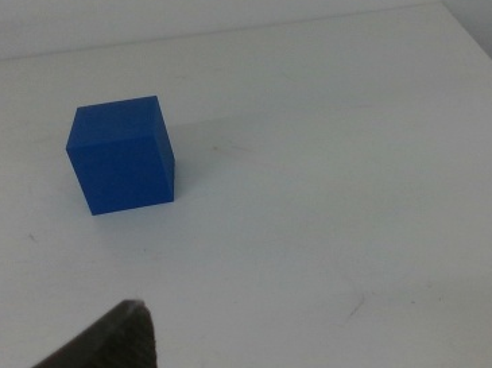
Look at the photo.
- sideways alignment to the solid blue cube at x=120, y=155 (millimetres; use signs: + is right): -117
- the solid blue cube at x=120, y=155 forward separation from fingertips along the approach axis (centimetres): 24.2
